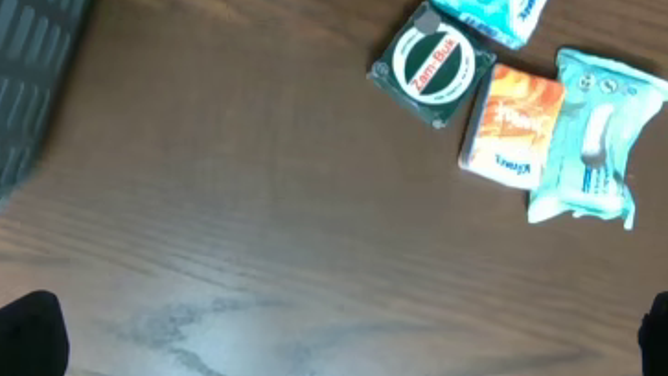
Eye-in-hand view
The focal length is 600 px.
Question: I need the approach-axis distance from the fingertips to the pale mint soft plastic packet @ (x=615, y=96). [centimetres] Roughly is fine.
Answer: Close to 30 cm.

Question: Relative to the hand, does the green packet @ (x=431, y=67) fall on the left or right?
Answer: Pretty sure it's right.

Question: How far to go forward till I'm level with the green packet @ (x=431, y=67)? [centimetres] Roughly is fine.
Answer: Around 31 cm forward.

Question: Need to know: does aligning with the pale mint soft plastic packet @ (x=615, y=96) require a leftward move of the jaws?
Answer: No

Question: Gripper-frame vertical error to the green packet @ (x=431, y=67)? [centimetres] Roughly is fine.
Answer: The gripper's vertical error to the green packet @ (x=431, y=67), expressed in its own frame, is 8 cm down.

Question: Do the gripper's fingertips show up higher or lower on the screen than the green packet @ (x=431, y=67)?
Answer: The gripper's fingertips are lower in the photo.

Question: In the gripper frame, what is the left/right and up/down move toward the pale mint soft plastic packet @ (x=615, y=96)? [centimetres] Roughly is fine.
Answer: Move the gripper 18 cm right and 9 cm down.

